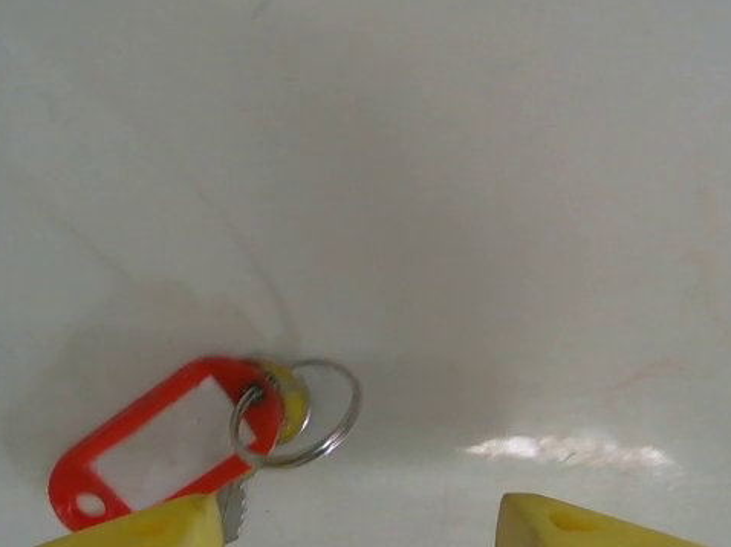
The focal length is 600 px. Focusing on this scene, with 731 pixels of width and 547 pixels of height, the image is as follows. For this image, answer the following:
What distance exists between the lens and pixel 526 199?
0.10 m

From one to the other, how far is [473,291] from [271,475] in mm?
51

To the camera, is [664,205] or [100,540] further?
[664,205]

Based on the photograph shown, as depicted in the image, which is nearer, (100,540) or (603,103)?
(100,540)

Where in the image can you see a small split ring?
(300, 414)

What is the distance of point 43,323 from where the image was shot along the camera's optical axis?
10.3 cm

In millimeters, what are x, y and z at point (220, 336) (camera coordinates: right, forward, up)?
(-26, 106, -11)

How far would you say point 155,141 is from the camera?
0.323ft

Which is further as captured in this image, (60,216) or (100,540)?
(60,216)

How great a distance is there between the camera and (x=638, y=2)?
0.328 feet

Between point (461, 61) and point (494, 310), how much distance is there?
4.3 centimetres

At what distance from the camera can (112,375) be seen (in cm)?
10.6

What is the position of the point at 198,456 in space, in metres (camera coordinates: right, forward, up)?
(-0.031, 0.110, -0.034)

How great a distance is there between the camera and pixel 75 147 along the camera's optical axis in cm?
9.8

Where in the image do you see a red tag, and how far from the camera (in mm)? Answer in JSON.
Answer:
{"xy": [158, 454], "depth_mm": 109}

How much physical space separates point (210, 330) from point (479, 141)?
0.06 meters

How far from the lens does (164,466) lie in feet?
0.36

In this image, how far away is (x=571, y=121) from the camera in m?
0.10
